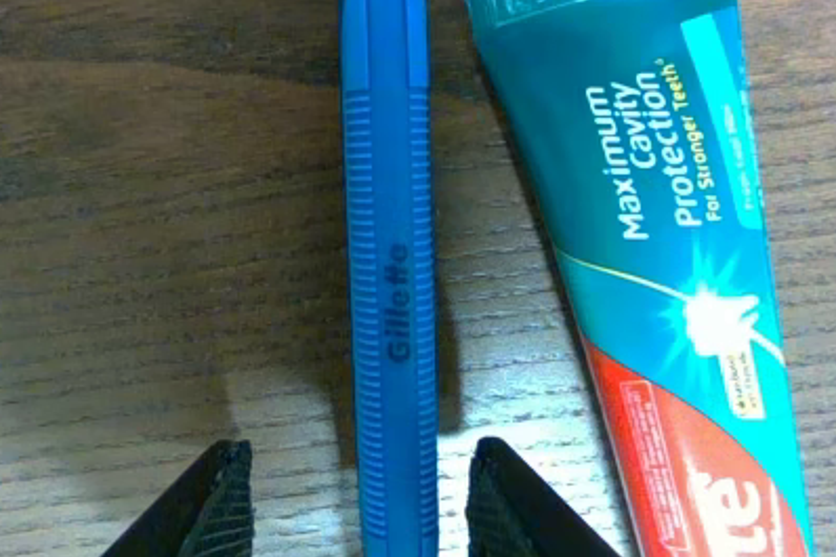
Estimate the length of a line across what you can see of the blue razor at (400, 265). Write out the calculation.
Real size: about 1.1 cm
Edge pixels: (349, 267), (433, 264)
Size in the image = sqrt((433 - 349)^2 + (267 - 264)^2) = 84 px
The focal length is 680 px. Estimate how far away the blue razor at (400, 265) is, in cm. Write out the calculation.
Distance from the camera = focal length * real size / size in the image = 680 * 1.1 / 84 = 8.9 cm
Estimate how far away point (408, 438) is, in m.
0.087
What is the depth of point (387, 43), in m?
0.082
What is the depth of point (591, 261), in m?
0.088
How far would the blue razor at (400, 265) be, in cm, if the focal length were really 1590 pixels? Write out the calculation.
Distance from the camera = focal length * real size / size in the image = 1590 * 1.1 / 84 = 20.8 cm
